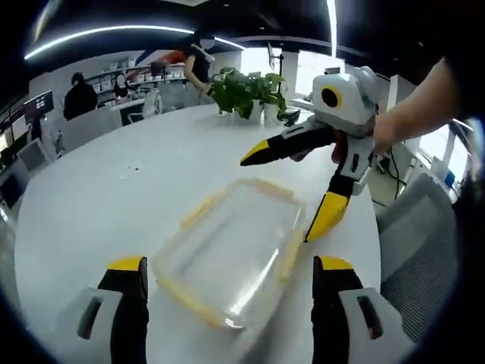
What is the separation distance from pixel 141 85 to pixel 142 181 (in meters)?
5.29

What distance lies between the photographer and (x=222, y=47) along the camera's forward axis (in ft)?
15.33

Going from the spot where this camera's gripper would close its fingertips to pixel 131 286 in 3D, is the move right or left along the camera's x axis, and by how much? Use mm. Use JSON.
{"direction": "left", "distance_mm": 55}

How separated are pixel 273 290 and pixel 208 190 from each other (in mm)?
226

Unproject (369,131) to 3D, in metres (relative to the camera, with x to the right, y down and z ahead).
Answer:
(0.155, -0.060, 0.133)

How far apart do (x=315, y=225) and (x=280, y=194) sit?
19.9 cm

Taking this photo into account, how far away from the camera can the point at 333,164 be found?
18.89 inches

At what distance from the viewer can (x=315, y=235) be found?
12.1cm

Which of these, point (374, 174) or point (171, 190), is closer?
point (171, 190)

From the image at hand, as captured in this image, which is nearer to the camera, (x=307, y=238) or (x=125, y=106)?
(x=307, y=238)

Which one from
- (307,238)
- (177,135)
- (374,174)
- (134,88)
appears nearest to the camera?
(307,238)

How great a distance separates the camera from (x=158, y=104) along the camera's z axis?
2.47 metres

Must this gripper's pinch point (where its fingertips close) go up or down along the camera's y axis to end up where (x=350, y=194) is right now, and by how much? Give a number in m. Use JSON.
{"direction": "up", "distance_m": 0.042}

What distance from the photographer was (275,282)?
0.588 feet

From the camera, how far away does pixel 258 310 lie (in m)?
0.15

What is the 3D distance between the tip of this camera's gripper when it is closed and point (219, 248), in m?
0.11

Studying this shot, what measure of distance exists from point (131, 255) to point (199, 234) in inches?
4.59

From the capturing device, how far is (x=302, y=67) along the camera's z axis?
4.29 m

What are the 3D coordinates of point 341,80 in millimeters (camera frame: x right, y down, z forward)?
(115, -114, 120)

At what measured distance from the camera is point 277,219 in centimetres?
27.4

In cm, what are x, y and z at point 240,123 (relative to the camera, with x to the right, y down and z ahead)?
(1.8, -30.6, 77.2)

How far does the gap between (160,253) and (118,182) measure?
0.26 m

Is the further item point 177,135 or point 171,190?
point 177,135

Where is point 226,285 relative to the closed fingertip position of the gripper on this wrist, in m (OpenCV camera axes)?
(-0.011, 0.077, 0.049)

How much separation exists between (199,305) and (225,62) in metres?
7.12

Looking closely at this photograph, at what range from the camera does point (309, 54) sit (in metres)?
3.87

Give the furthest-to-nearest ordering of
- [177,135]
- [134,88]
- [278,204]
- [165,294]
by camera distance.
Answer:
[134,88] → [177,135] → [278,204] → [165,294]
